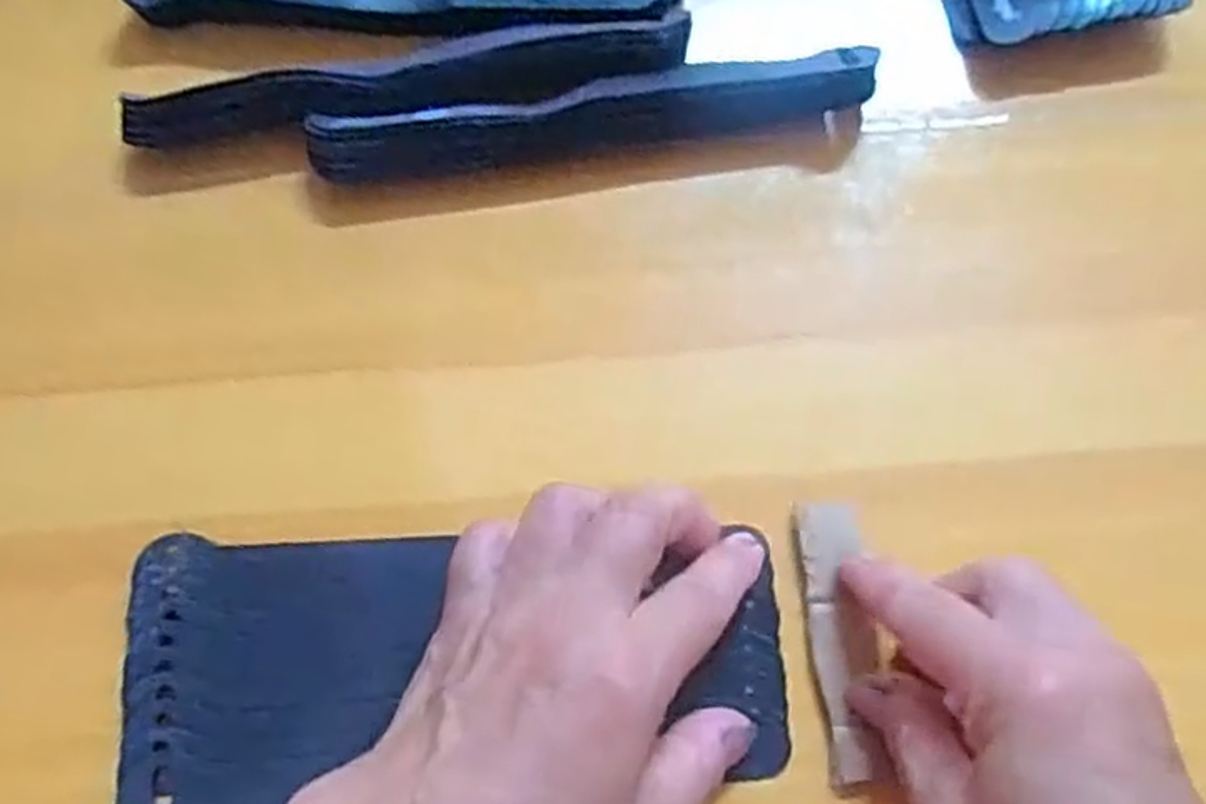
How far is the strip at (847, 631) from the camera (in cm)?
33.7
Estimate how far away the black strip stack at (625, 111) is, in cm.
38.8
